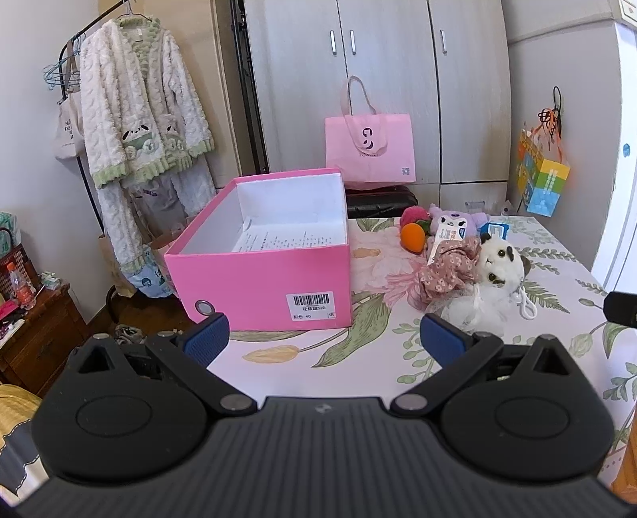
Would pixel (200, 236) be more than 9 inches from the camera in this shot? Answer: Yes.
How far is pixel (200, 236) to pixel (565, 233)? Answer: About 995 millimeters.
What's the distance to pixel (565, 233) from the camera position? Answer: About 704 millimeters.
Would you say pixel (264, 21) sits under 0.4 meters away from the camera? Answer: No.
